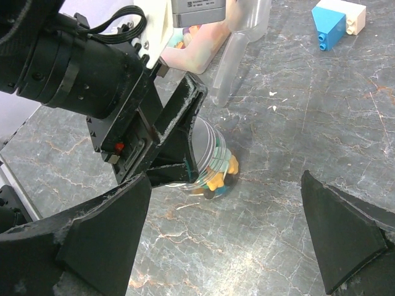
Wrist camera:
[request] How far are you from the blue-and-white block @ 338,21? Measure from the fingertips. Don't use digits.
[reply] Thirty centimetres.
